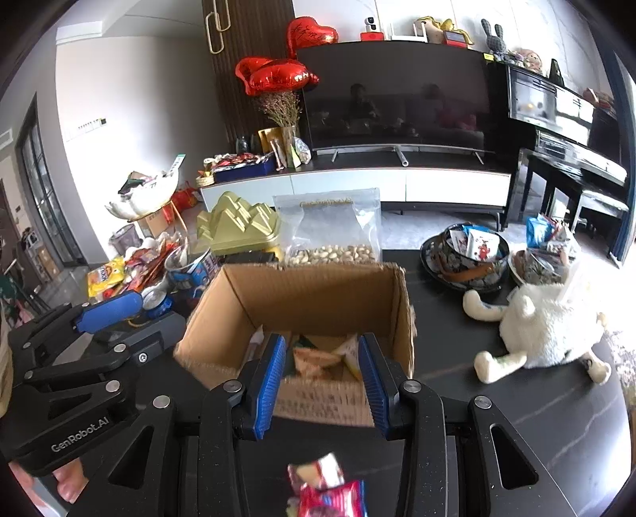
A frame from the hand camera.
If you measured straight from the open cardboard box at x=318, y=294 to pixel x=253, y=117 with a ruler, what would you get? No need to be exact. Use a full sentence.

Pixel x=253, y=117 lies at a distance from the open cardboard box at x=318, y=294 of about 162 centimetres.

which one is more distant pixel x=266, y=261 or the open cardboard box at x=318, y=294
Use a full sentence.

Of the two, pixel x=266, y=261 and the open cardboard box at x=318, y=294, the farther is pixel x=266, y=261.

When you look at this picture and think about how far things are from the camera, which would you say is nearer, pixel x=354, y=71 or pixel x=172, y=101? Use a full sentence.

In this photo, of pixel x=354, y=71 and pixel x=172, y=101, the one closer to the camera is pixel x=354, y=71.

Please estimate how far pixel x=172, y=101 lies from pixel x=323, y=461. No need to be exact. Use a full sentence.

Measured point to point, pixel x=172, y=101 and pixel x=323, y=461 are 340 centimetres apart.

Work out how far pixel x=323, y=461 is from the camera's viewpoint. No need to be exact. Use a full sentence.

Pixel x=323, y=461 has a depth from the camera of 23 centimetres.

